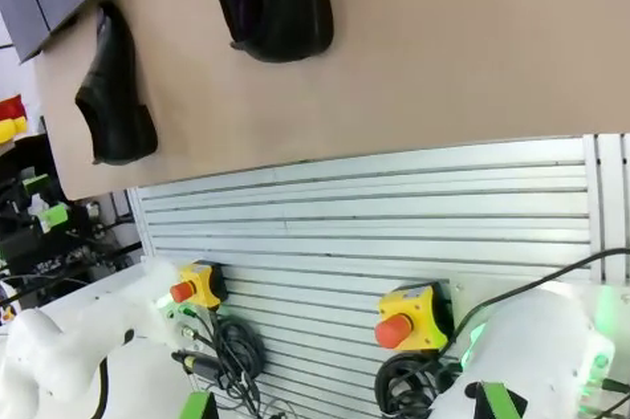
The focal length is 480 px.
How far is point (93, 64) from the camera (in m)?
0.61
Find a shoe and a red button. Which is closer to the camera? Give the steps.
Shoe: at (276, 3), depth ≈ 37.9 cm
Red button: at (390, 332), depth ≈ 59.7 cm
Comparison: 37.9 < 59.7
Closer to the camera: shoe
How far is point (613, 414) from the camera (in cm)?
49.6
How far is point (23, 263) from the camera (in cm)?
259.3
